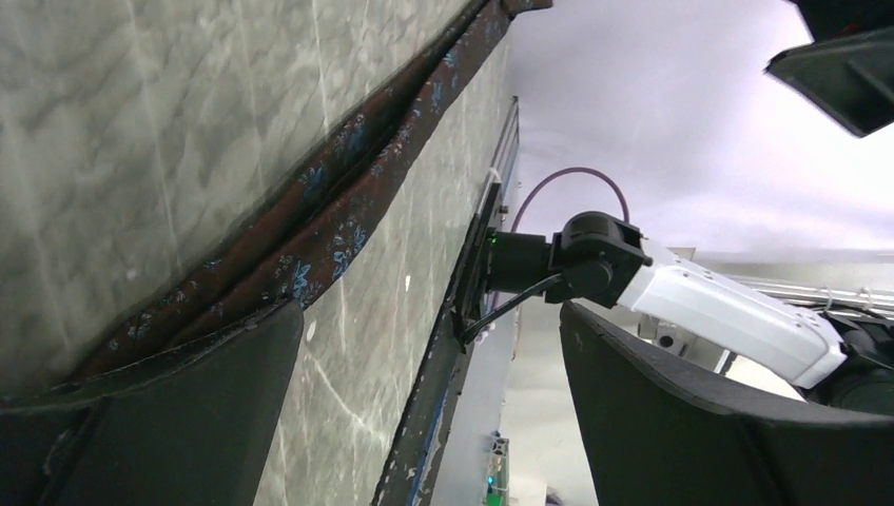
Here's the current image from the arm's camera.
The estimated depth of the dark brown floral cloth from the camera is 0.146 m.
